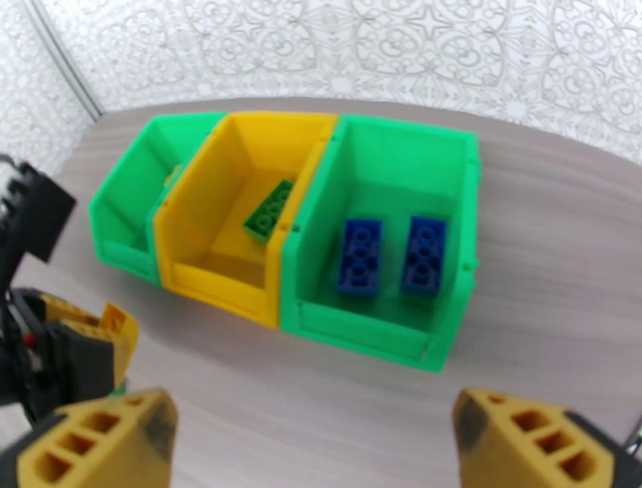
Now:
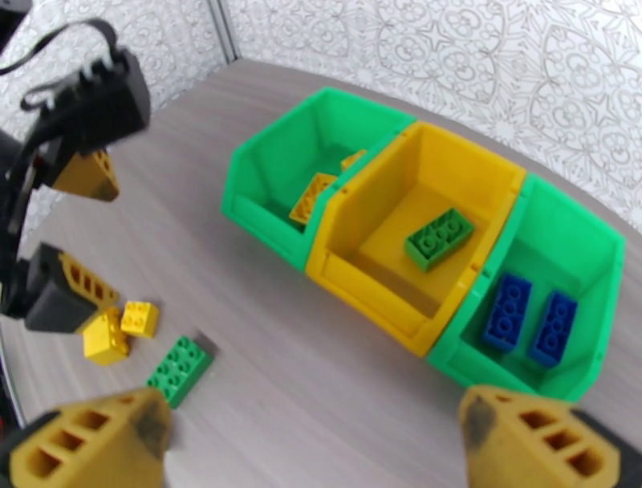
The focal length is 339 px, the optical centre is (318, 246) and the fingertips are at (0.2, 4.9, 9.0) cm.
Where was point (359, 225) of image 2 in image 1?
[198, 228]
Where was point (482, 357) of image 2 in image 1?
[335, 311]
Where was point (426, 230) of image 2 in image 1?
[262, 210]
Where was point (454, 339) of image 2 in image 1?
[292, 302]
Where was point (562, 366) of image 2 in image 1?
[442, 290]
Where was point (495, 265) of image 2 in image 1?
[305, 216]
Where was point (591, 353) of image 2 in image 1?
[457, 266]
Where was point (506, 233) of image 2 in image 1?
[316, 182]
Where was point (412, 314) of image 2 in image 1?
[250, 291]
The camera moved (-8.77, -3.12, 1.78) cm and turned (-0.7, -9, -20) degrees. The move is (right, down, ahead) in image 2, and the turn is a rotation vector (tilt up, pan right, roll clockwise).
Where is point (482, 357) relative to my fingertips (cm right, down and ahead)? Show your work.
Same point in image 1: (335, 311)
Lens distortion: too large to triangulate
Depth ≈ 20.5 cm
Right of the camera ≈ 11.5 cm
Down from the camera ≈ 7.8 cm
Offset = (right, down, depth) − fingertips = (11.5, 7.8, 20.5) − (0.2, 4.9, 9.0) = (11.3, 2.9, 11.5) cm
If I closed now, would that point be between the fingertips? no
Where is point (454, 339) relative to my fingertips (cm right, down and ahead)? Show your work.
Same point in image 1: (292, 302)
Lens distortion: too large to triangulate
Depth ≈ 21.3 cm
Right of the camera ≈ 9.4 cm
Down from the camera ≈ 6.5 cm
Offset = (right, down, depth) − fingertips = (9.4, 6.5, 21.3) − (0.2, 4.9, 9.0) = (9.2, 1.6, 12.3) cm
If I closed now, would that point be between the fingertips? no
